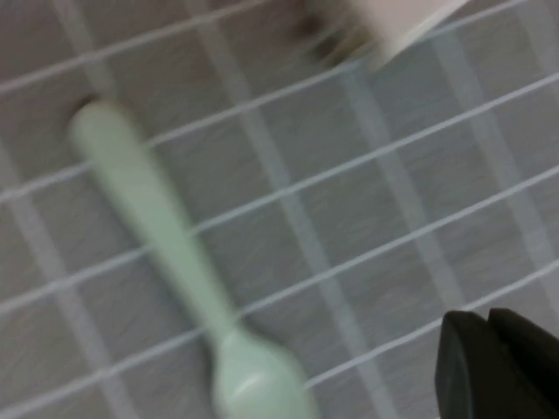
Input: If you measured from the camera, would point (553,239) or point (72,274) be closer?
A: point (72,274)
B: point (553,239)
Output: A
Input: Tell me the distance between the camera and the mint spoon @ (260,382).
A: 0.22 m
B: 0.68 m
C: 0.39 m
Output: A
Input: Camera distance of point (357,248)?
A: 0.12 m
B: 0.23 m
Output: B
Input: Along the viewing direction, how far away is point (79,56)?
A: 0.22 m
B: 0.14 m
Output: A
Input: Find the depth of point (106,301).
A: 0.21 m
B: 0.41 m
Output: A
